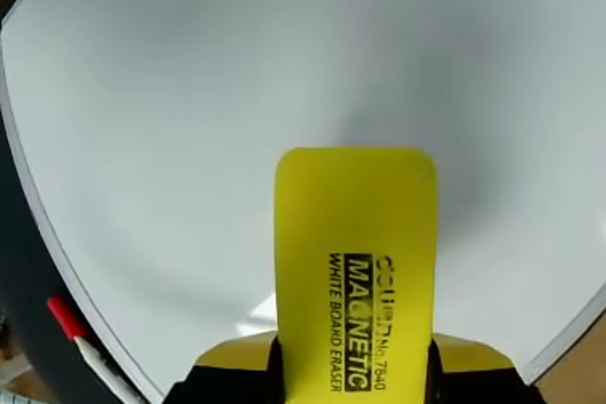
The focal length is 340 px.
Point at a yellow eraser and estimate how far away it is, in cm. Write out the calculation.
Position in the image: (355, 207)
Endpoints: (278, 304), (432, 304)
Apparent size = 432 - 278 = 154 px
Real size ≈ 4.3 cm
Depth = focal length × real size / apparent size = 340 × 4.3 / 154 = 9.5 cm
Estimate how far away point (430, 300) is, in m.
0.09
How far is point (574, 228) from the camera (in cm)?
18.9
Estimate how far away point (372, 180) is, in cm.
9.4
